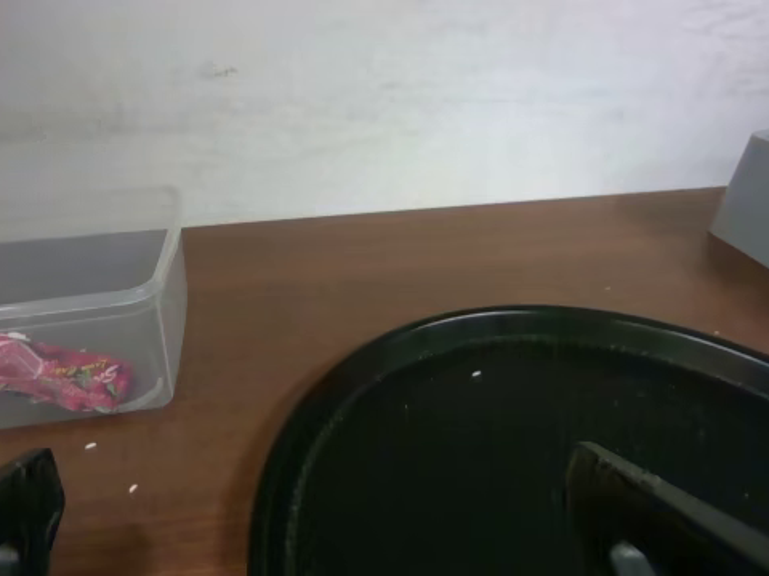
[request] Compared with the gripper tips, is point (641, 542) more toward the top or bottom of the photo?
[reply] bottom
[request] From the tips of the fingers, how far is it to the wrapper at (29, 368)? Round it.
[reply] 28 centimeters
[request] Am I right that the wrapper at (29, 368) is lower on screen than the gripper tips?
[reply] no
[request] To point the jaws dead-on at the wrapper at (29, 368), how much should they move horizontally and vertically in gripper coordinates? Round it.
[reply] left: 17 centimeters, down: 11 centimeters
